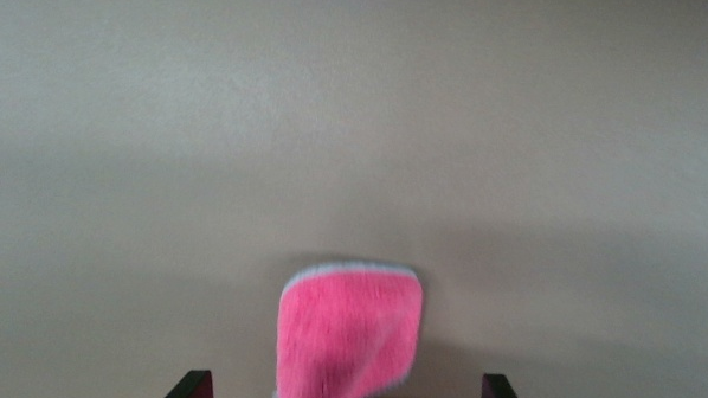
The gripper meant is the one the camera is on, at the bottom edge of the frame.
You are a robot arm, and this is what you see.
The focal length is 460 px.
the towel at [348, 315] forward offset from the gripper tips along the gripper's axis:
2 in.
